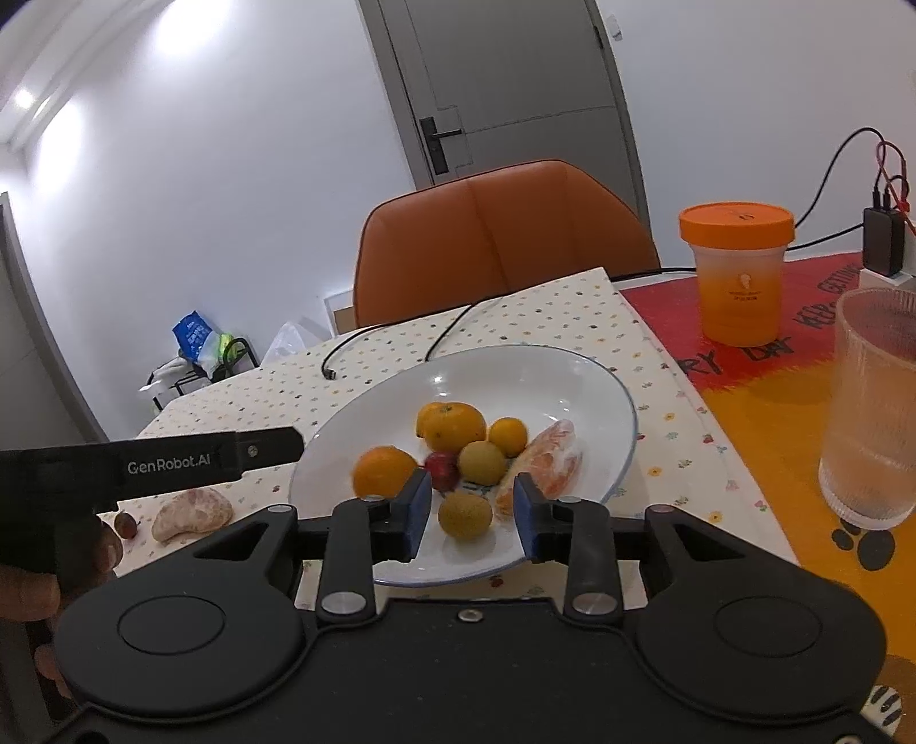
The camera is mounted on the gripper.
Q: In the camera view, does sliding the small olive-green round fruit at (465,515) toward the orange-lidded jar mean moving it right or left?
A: right
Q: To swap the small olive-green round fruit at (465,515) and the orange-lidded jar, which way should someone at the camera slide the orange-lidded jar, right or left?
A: left
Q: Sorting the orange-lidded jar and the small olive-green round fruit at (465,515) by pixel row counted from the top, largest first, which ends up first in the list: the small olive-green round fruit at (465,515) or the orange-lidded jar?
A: the small olive-green round fruit
